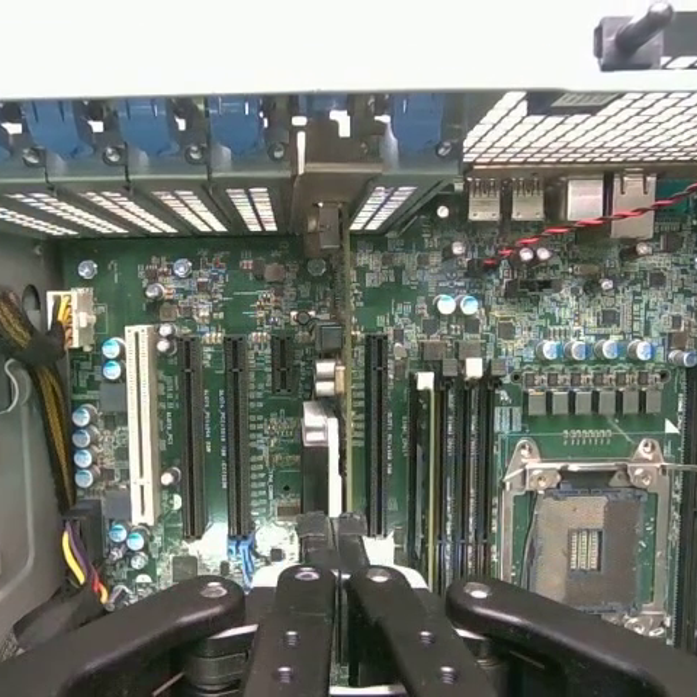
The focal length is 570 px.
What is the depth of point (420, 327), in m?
0.25
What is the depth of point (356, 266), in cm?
25.1
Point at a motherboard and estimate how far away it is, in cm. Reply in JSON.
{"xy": [414, 384], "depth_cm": 25.2}
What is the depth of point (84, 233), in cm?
23.0
